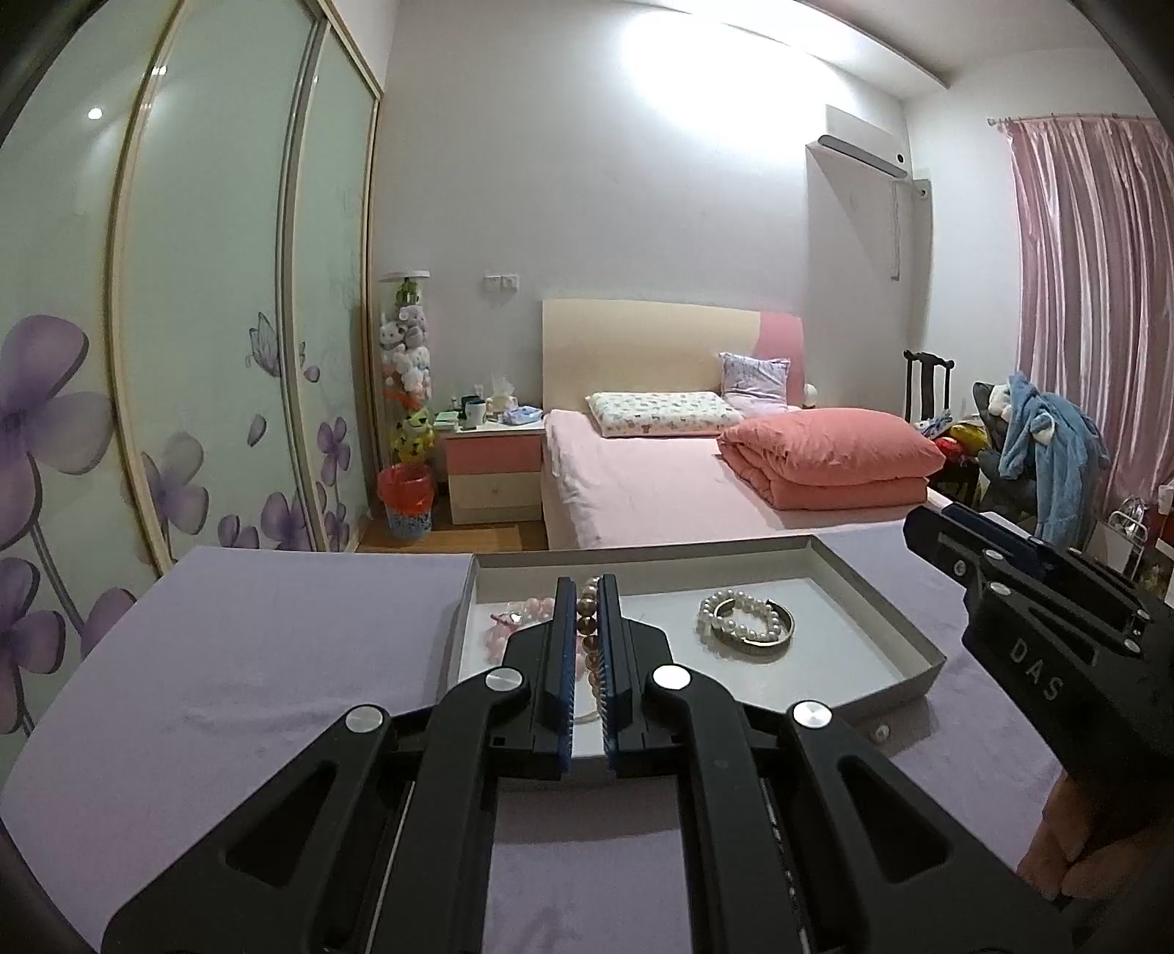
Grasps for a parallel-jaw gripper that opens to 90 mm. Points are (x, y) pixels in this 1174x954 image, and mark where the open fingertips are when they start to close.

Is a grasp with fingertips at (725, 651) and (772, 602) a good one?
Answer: Yes

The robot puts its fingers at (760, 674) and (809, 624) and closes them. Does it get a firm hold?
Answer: No

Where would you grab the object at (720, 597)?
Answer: [[690, 616], [798, 633]]

